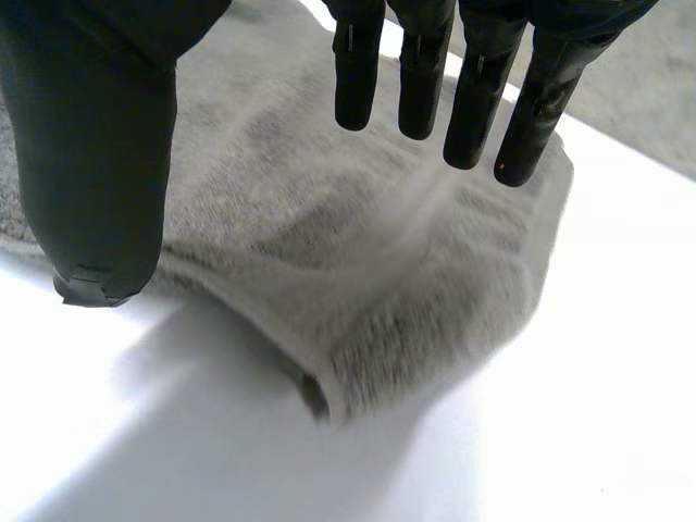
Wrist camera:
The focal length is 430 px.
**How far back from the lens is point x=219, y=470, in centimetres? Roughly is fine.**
About 13 centimetres.

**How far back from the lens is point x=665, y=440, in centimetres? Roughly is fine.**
About 19 centimetres.

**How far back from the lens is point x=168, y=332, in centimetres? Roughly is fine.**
About 15 centimetres.

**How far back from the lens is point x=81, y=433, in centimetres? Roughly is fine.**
About 12 centimetres.

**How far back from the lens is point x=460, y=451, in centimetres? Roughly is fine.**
About 15 centimetres.

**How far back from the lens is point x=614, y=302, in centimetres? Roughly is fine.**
About 26 centimetres.

